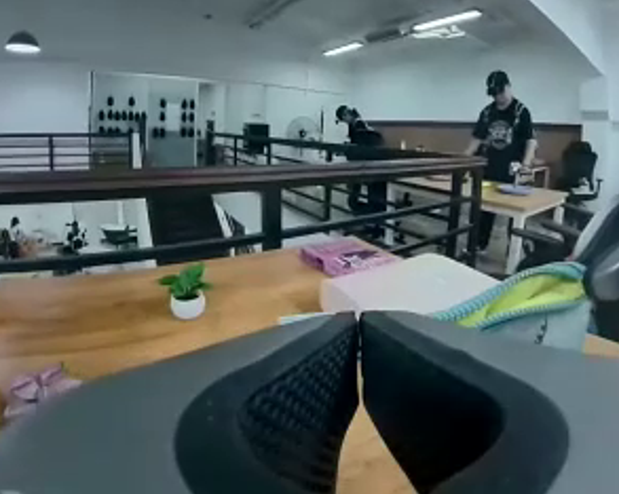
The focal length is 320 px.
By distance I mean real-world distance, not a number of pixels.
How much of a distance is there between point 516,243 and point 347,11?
504.0 cm

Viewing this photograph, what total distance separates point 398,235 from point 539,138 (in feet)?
11.59

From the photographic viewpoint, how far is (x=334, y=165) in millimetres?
1106

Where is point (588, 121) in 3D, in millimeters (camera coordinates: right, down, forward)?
(3945, -1554, 3252)

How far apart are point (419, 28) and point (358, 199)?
10.496 feet

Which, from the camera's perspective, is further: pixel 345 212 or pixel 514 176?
pixel 345 212

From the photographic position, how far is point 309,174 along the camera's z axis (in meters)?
1.05

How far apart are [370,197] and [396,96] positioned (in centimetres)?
404.6

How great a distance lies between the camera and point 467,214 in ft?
5.79

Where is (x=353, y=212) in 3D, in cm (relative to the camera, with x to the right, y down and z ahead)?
(40.5, -31.3, 291.6)

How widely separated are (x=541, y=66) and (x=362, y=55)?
11.979 feet

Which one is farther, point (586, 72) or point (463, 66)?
point (463, 66)

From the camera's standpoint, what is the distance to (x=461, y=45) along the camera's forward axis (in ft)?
14.28

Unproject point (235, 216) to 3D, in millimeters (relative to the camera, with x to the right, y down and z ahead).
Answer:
(-1222, -478, 5276)

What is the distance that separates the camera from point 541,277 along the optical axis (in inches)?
6.45

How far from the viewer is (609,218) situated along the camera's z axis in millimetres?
176

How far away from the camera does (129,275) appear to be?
73.7 cm

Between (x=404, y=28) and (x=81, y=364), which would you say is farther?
(x=404, y=28)

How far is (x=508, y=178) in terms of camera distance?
2.23 m

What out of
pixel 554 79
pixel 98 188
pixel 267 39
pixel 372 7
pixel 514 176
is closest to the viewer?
pixel 98 188

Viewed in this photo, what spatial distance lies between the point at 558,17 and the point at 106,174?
3.29 metres

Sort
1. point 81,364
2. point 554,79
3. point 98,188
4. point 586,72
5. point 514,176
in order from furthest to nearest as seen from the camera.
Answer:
1. point 554,79
2. point 586,72
3. point 514,176
4. point 98,188
5. point 81,364

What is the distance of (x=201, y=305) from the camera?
1.995 ft
